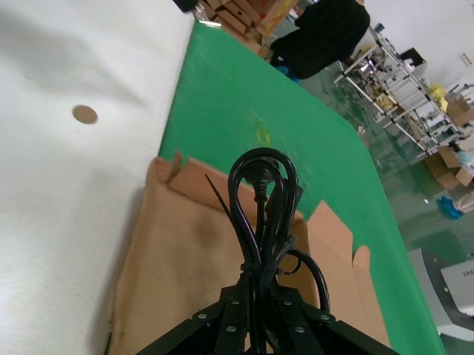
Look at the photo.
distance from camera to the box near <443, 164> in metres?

Around 4.67 meters.

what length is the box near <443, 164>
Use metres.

0.60 meters, roughly.

